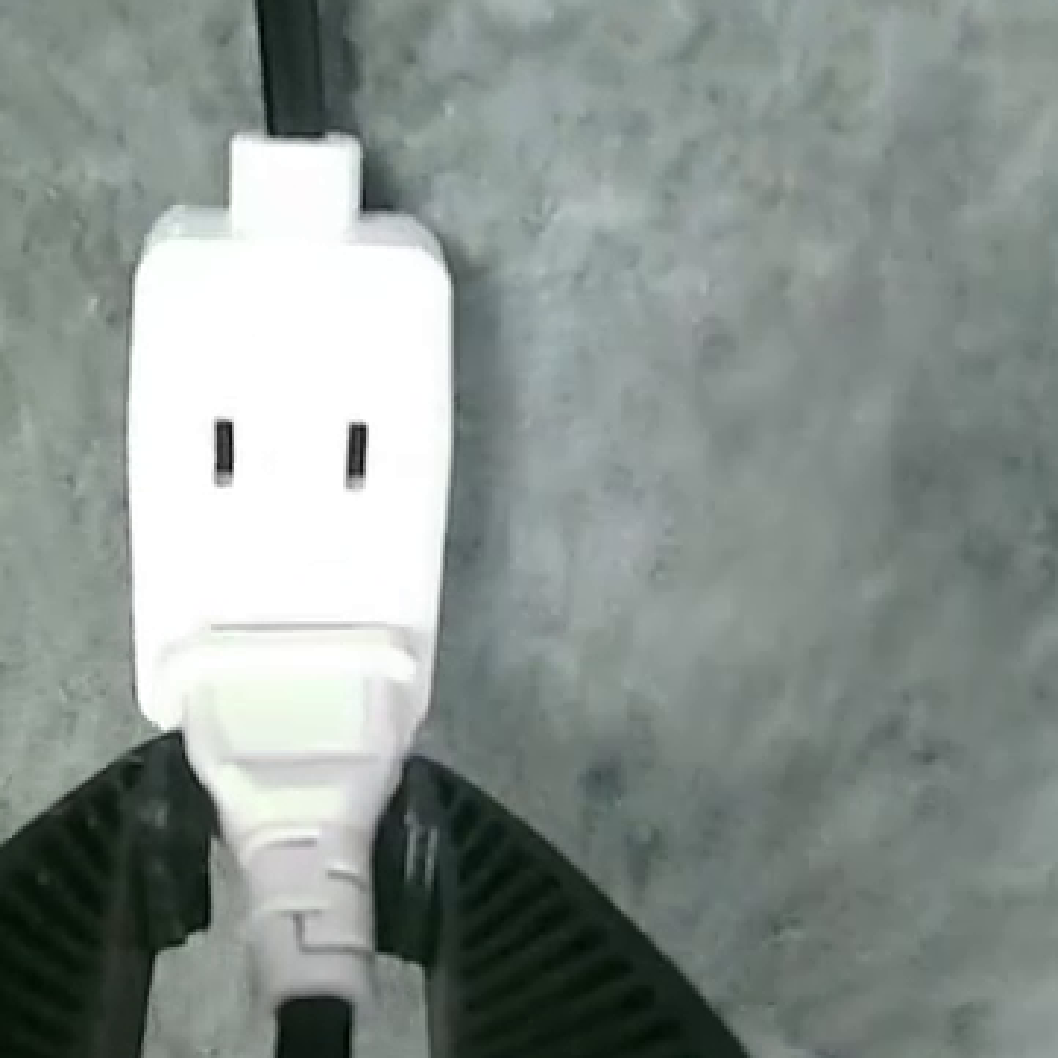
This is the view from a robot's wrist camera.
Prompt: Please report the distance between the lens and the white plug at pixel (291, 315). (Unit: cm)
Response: Close to 10.8cm.

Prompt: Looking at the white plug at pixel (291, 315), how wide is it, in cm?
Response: Best guess: 2.7cm.

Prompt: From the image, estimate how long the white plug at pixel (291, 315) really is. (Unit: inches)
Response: Estimated 2.7in.

